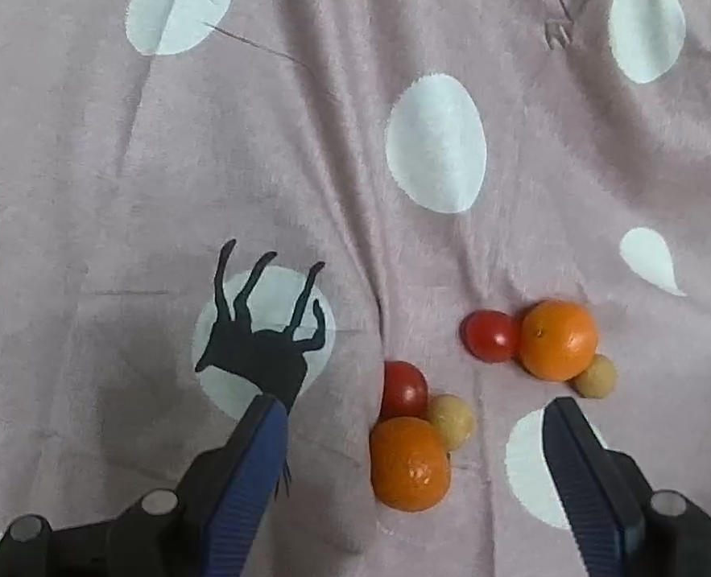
What's the distance from my viewpoint to the spot at x=39, y=364?
=> 199 millimeters
Give me the depth of the pink dotted blanket at pixel x=339, y=117.
=> 227 millimeters
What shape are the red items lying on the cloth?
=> They are round, like small balls.
How far off is the small yellow fruit at pixel x=450, y=420 from whoever took this picture?
=> 218 millimeters
Can you tell how far the red tomato at pixel x=487, y=335 is from the camera?
=> 258 millimeters
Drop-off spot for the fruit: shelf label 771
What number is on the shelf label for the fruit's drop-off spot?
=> The shelf label number is 771.
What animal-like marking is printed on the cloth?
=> A dark four-legged animal silhouette
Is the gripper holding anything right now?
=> No, the gripper is open and isn't holding anything.
